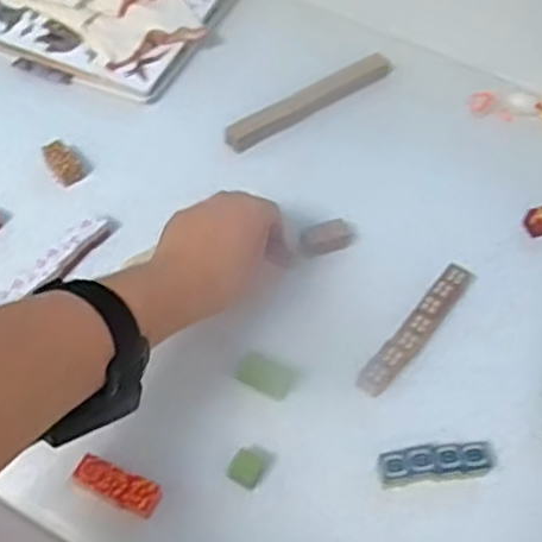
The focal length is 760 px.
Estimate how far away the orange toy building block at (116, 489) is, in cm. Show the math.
Edge pixels: (75, 467), (158, 504)
True size: about 6.5 cm
Size in the image = sqrt((158 - 75)^2 + (504 - 467)^2) = 91 px
Distance = focal length * true size / size in the image = 760 * 6.5 / 91 = 54.3 cm
